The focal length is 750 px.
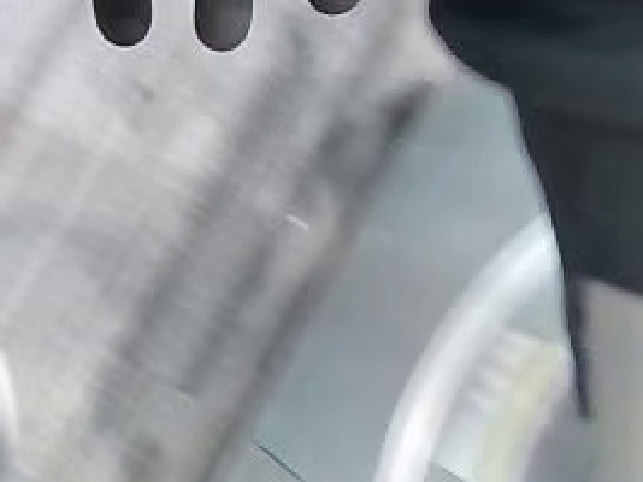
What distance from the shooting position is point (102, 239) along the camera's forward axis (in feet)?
1.86

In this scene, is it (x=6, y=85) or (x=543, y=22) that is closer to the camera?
(x=543, y=22)

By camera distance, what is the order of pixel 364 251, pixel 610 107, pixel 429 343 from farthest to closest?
pixel 364 251
pixel 429 343
pixel 610 107

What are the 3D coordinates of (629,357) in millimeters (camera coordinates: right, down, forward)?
(27, 10, 78)

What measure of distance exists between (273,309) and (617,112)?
58.2 centimetres

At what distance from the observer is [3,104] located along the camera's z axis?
520 mm

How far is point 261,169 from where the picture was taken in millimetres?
618

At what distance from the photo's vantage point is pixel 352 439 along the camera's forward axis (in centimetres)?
49.0

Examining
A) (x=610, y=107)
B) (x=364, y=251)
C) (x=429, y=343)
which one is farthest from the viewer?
(x=364, y=251)

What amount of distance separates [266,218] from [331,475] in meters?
0.22

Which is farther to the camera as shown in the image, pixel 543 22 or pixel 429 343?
pixel 429 343

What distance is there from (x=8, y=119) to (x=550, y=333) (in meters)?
0.38

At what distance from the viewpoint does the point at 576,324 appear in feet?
0.27

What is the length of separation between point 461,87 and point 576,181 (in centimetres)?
59.2

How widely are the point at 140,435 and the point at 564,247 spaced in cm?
56.8

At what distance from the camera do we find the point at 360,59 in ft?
2.12

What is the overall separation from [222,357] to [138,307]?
83mm

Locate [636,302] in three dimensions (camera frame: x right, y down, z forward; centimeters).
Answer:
(2.7, 0.5, 7.3)

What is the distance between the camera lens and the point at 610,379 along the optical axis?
0.268 feet

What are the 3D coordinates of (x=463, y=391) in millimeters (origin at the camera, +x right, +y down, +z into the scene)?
(75, 82, 452)

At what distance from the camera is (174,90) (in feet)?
1.89

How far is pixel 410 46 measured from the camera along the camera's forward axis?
665mm
